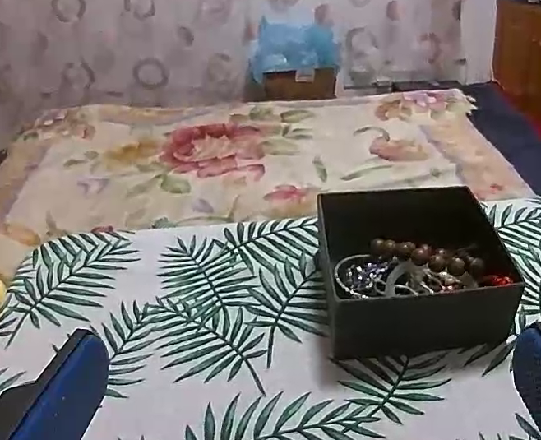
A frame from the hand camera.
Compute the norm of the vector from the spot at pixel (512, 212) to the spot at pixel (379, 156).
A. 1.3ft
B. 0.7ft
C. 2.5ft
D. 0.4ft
C

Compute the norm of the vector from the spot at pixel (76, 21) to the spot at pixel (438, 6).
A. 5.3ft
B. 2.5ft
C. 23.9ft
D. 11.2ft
A

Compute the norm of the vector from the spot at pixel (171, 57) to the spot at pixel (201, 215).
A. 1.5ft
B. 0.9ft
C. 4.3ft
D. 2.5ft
C

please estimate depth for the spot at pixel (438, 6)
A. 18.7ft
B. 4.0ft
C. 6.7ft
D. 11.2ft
C

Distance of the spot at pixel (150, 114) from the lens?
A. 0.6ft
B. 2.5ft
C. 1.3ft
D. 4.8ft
D

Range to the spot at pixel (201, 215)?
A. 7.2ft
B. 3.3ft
B

